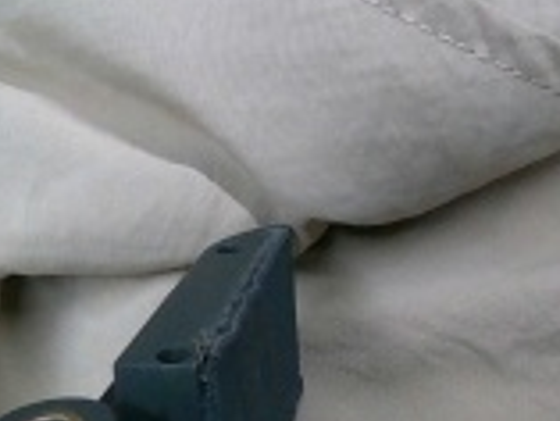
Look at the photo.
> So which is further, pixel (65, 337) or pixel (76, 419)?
pixel (65, 337)
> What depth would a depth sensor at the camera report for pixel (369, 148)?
approximately 0.099 meters
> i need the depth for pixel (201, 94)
approximately 0.103 meters
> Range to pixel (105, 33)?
approximately 0.107 meters
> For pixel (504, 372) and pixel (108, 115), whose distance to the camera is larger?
pixel (108, 115)
